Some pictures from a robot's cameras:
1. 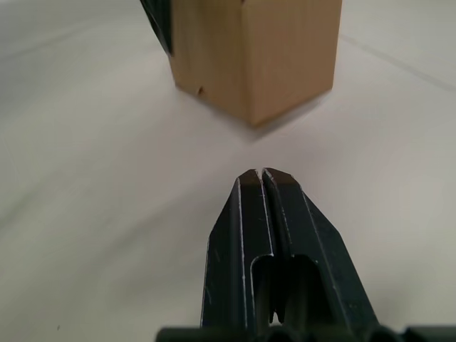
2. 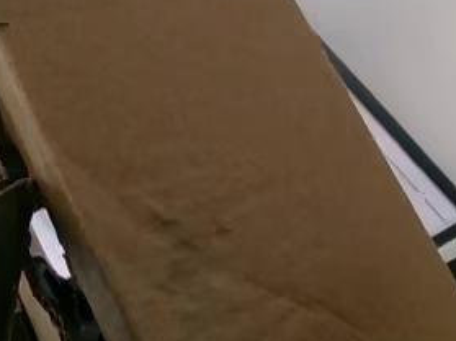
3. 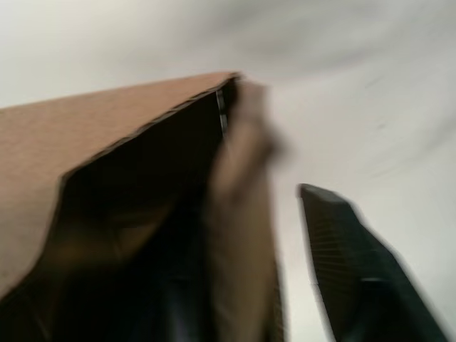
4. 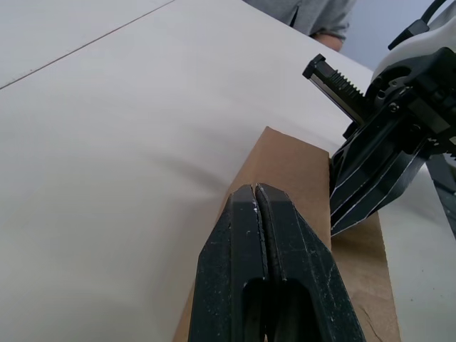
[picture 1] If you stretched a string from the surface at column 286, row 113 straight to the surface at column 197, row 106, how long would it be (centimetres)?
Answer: 6.5 cm
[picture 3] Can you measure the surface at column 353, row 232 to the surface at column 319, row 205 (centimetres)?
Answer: 1.5 cm
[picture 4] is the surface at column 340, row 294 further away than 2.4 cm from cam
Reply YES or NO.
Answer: YES
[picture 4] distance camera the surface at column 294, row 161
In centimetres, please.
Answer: 12.4 cm
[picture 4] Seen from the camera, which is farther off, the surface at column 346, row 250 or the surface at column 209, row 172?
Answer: The surface at column 209, row 172
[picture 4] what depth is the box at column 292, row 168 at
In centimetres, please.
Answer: 11.9 cm
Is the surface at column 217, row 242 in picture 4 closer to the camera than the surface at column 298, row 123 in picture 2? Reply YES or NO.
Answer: YES
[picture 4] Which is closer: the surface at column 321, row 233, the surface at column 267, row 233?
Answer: The surface at column 267, row 233
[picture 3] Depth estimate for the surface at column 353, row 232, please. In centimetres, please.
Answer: 6.8 cm
